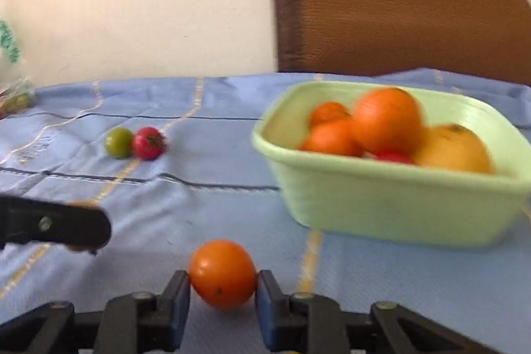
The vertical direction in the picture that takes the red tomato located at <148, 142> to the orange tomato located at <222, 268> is down.
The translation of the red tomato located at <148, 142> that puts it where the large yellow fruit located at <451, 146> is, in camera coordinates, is 18.2 centimeters right, 1.6 centimeters down and 12.9 centimeters back.
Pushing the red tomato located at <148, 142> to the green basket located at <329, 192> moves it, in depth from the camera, closer
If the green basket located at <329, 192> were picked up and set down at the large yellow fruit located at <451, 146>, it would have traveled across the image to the right.
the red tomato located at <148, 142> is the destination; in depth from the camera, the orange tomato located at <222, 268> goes farther
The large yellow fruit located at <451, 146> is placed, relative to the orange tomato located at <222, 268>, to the right in this shot.
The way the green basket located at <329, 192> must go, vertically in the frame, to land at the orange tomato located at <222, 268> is down.
